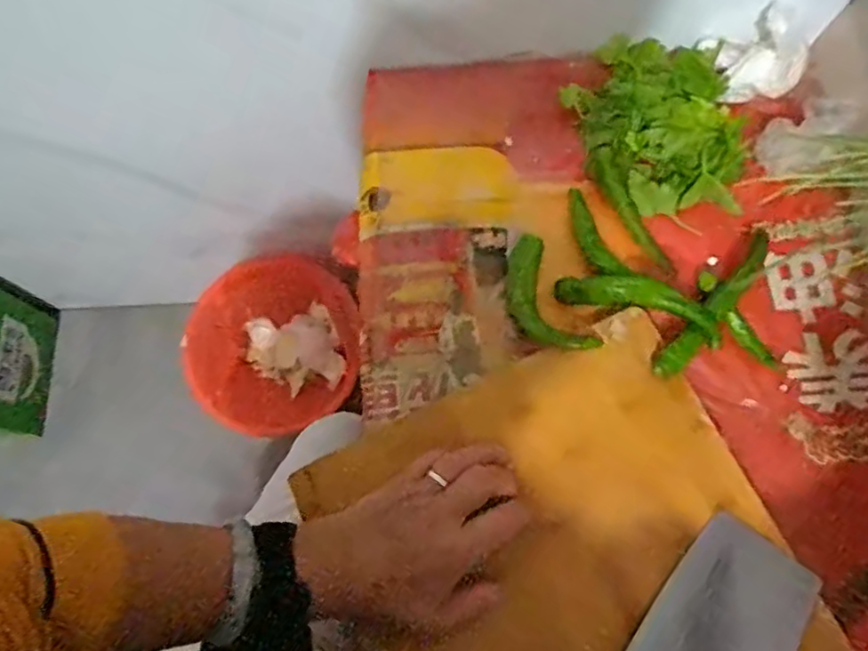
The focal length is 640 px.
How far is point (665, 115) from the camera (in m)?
0.495
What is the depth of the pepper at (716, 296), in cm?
47.6
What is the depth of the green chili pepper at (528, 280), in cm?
49.6
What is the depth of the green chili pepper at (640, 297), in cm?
47.5
